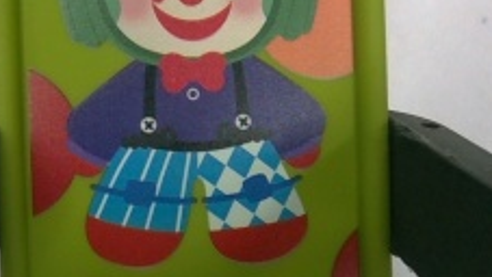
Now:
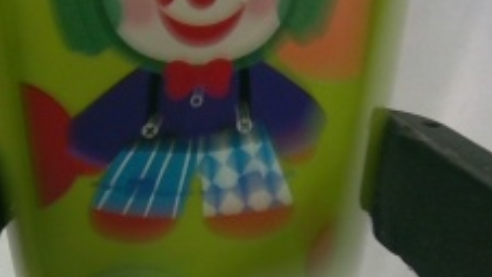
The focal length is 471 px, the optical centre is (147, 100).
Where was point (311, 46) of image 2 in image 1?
moved
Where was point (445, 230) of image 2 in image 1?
on the gripper
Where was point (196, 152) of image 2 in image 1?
moved
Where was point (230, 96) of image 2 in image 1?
moved
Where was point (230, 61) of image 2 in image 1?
moved
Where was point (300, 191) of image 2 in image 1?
moved
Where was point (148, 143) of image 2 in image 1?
moved
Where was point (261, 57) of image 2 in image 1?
moved
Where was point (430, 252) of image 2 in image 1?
on the gripper
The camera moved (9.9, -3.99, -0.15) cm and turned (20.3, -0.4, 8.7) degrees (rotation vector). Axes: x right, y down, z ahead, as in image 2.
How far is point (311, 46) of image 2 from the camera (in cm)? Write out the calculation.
Same point in image 1: it moved, so can't triangulate
Depth: about 7.9 cm
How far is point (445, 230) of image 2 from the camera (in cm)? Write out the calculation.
Same point in image 1: it moves with the camera, so can't triangulate
Depth: about 7.4 cm
